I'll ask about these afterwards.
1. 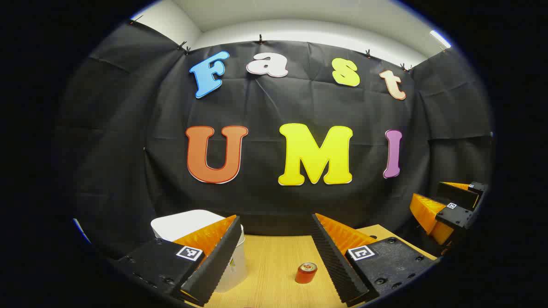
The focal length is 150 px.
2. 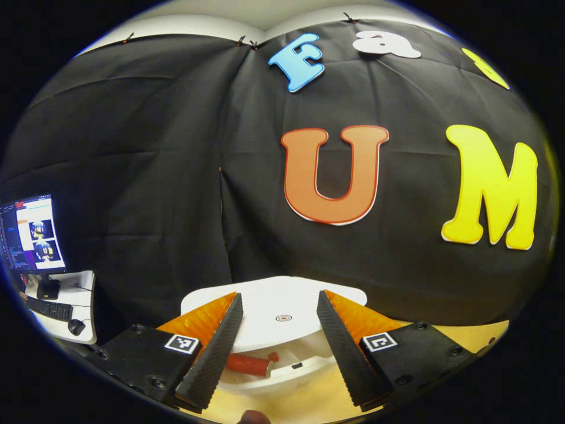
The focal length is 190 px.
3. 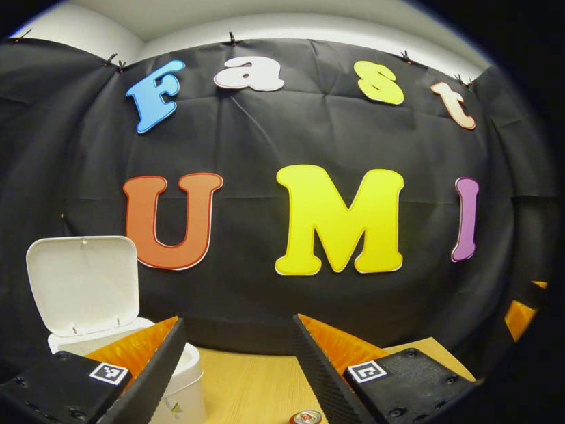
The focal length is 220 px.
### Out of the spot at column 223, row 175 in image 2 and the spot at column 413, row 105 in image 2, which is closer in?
The spot at column 413, row 105 in image 2.

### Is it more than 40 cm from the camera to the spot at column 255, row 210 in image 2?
Yes.

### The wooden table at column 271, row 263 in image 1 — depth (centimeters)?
44.3 cm.

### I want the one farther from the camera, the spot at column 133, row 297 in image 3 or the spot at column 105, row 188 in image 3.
The spot at column 105, row 188 in image 3.

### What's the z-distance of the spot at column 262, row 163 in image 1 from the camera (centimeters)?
64.7 cm.

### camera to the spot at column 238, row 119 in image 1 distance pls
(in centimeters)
67.4 cm.

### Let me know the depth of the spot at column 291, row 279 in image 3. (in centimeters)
52.4 cm.

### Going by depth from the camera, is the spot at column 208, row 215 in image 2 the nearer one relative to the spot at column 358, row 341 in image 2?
No.

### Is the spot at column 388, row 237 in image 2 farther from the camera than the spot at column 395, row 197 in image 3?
No.

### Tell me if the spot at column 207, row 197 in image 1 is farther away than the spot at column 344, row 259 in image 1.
Yes.

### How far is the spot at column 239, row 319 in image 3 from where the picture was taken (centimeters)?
51.8 cm.

